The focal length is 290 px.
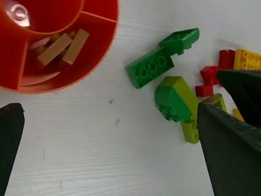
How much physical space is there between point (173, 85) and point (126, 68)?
0.210 feet

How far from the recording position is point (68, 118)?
0.340 meters

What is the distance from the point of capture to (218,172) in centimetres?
12.3

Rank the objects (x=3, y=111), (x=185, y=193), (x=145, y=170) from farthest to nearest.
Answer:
(x=185, y=193), (x=145, y=170), (x=3, y=111)

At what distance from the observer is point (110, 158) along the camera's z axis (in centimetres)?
37.2

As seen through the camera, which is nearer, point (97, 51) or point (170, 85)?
point (97, 51)

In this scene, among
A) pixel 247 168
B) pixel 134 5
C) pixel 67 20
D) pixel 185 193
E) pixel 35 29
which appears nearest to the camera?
pixel 247 168

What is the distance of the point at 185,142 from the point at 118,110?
4.81 inches

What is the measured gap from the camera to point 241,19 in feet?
1.565

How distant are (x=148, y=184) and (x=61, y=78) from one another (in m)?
0.217

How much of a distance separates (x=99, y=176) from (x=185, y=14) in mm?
252

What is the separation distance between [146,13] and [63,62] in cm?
18.0

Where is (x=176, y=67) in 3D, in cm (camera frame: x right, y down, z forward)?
(6.4, -4.3, 41.4)

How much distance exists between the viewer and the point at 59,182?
34.0 centimetres

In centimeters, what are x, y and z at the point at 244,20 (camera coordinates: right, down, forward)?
(18.9, -12.8, 48.0)

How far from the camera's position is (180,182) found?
0.434 m

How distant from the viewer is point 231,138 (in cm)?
10.7

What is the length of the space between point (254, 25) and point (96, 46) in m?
0.340

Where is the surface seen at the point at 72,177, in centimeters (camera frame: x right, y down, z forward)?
(-6.9, 9.3, 34.8)

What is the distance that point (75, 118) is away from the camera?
34.4 cm

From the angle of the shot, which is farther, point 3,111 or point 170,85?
point 170,85

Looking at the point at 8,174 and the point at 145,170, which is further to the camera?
the point at 145,170

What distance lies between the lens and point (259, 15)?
49.9cm
